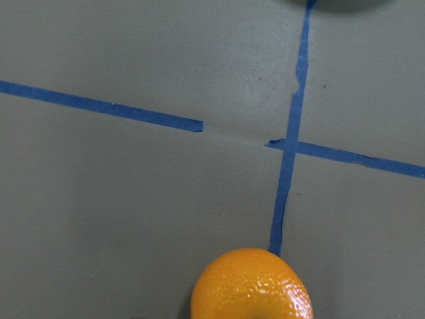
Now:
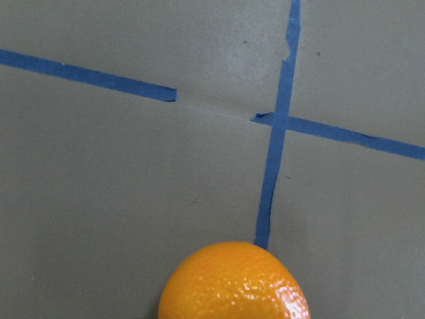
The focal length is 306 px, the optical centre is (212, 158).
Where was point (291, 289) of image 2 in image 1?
[295, 286]
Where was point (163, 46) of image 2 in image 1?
[191, 85]
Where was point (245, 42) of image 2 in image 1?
[260, 79]
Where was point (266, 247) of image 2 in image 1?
[278, 252]
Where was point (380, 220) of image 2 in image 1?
[379, 231]
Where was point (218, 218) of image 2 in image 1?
[238, 229]
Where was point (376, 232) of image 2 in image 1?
[376, 241]
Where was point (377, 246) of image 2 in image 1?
[376, 254]
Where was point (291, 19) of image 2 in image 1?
[300, 57]
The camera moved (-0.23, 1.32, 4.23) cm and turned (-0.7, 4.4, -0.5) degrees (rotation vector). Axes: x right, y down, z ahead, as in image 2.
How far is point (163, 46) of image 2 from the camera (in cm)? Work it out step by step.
In image 1: (191, 85)
Lens distortion: small
Corrected for the turn = (191, 85) rotated by (0.7, -4.4, 0.5) degrees = (168, 80)
Shift in y = 80 − 46 = 34 px
Pixels from centre = 80 − 158 = -78 px
Depth = (focal length × move down − pixels from centre × move ahead) ÷ shift = (306 × 1.32 − (-78) × 4.23) ÷ 34 = (403.92 − (-329.94)) ÷ 34 = 733.86 ÷ 34 = 21.6 cm
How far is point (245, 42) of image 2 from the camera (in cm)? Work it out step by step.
In image 1: (260, 79)
Lens distortion: small
Corrected for the turn = (260, 79) rotated by (0.7, -4.4, 0.5) degrees = (237, 76)
Shift in y = 76 − 42 = 34 px
Pixels from centre = 76 − 158 = -82 px
Depth = (focal length × move down − pixels from centre × move ahead) ÷ shift = (306 × 1.32 − (-82) × 4.23) ÷ 34 = (403.92 − (-346.86)) ÷ 34 = 750.78 ÷ 34 = 22.1 cm
